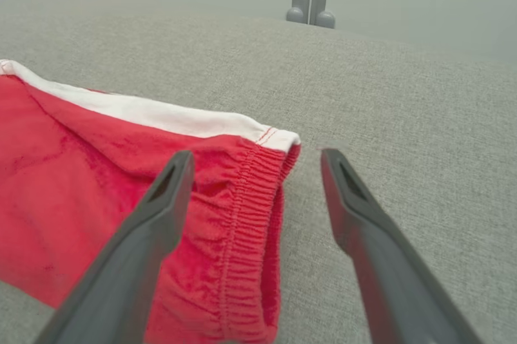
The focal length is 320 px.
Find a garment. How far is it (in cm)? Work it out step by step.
Location: (44, 185)
Edge pixels: (53, 306), (103, 93)
Apparent size = √((103 − 53)² + (306 − 93)²) = 219 px
Physical size ≈ 13.5 cm
Distance from the camera = focal length × physical size ÷ apparent size = 320 × 13.5 ÷ 219 = 19.7 cm
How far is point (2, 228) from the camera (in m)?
0.19
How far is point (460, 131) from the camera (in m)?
0.24
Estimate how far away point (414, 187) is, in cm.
20.3
